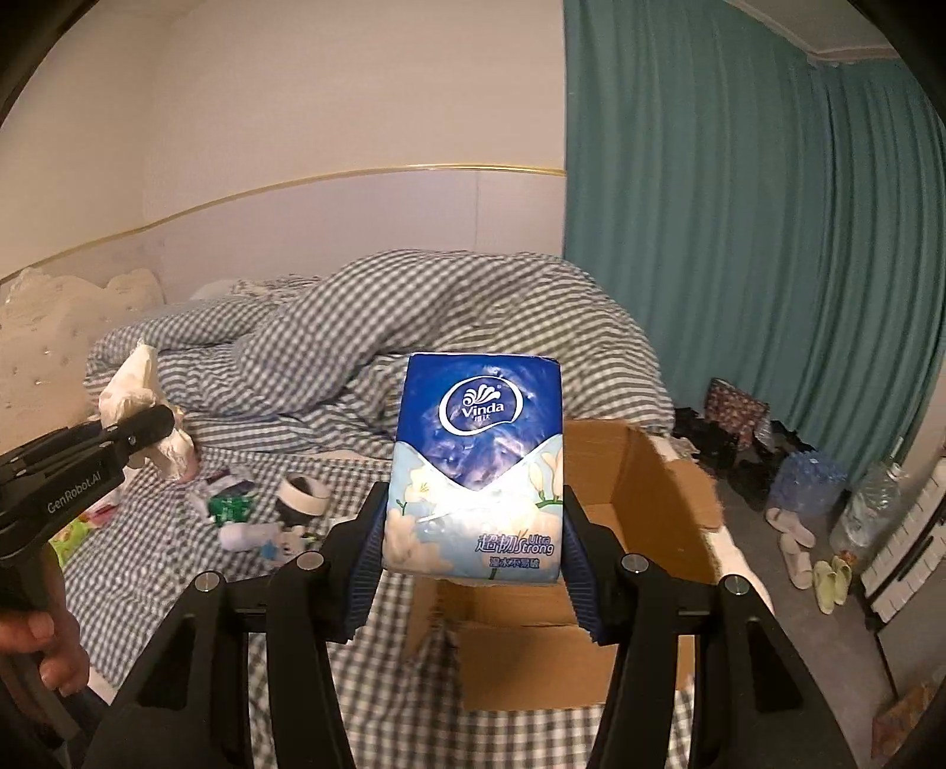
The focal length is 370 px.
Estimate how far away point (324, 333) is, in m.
0.554
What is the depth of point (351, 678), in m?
0.286
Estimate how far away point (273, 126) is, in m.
1.028
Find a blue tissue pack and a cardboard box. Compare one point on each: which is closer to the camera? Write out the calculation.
Blue tissue pack: at (478, 476), depth ≈ 10.3 cm
Cardboard box: at (524, 652), depth ≈ 21.7 cm
Comparison: 10.3 < 21.7
Closer to the camera: blue tissue pack
